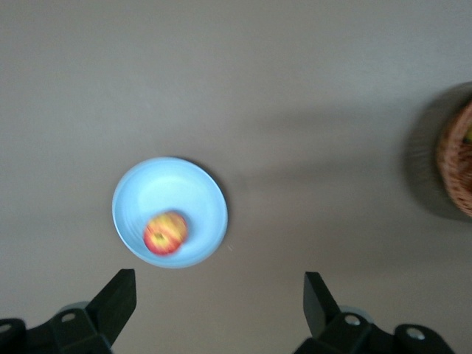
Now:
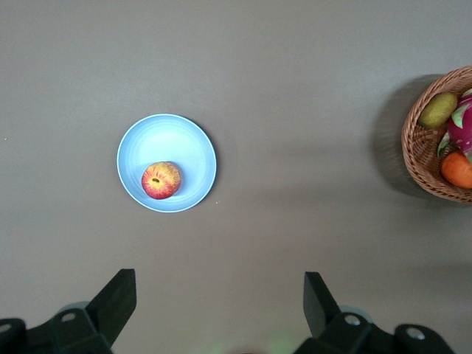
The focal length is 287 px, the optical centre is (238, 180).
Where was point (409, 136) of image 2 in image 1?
[452, 158]
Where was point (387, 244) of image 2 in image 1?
[427, 275]
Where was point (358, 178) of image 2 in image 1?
[389, 206]
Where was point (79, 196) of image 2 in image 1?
[75, 254]
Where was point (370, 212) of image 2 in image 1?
[405, 242]
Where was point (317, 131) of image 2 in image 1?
[338, 159]
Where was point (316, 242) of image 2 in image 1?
[346, 280]
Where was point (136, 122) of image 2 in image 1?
[130, 168]
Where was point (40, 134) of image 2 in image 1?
[24, 191]
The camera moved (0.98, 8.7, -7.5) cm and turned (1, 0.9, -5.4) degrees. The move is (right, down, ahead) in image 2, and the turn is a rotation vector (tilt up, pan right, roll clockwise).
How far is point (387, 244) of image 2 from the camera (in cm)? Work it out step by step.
Match in image 1: (427, 275)
Lens distortion: small
Without the rotation = (427, 275) rotated by (-1, -0.9, 5.4) degrees = (412, 297)
Shift in y = 297 - 244 = 53 px
Pixels from centre = 297 - 180 = 117 px
Depth = (focal length * move down - pixels from centre * move ahead) / shift = (287 * 8.7 - 117 * (-7.5)) / 53 = (2496.9 - (-877.5)) / 53 = 3374.4 / 53 = 63.7 cm
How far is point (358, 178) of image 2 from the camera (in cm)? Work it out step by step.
Match in image 1: (389, 206)
Lens distortion: small
Without the rotation = (389, 206) rotated by (-1, -0.9, 5.4) degrees = (380, 225)
Shift in y = 225 - 178 = 47 px
Pixels from centre = 225 - 180 = 45 px
Depth = (focal length * move down - pixels from centre * move ahead) / shift = (287 * 8.7 - 45 * (-7.5)) / 47 = (2496.9 - (-337.5)) / 47 = 2834.4 / 47 = 60.3 cm
